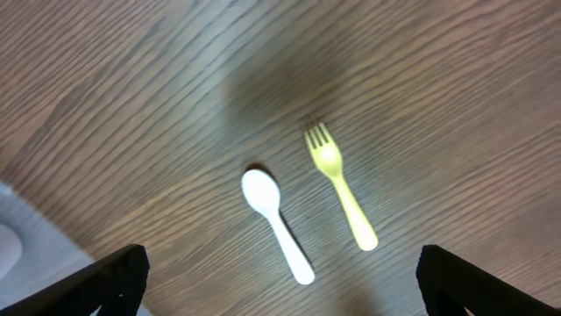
(1) how far is the fork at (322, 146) away from the gripper tips
(in centimeters)
Solution: Around 18.5 centimeters.
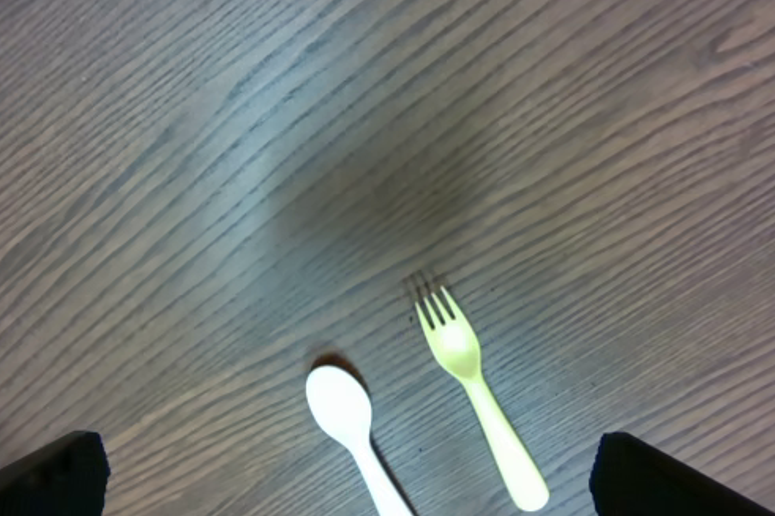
(2) how far is the fork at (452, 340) away from the gripper tips
(in centimeters)
Solution: Around 19.5 centimeters.
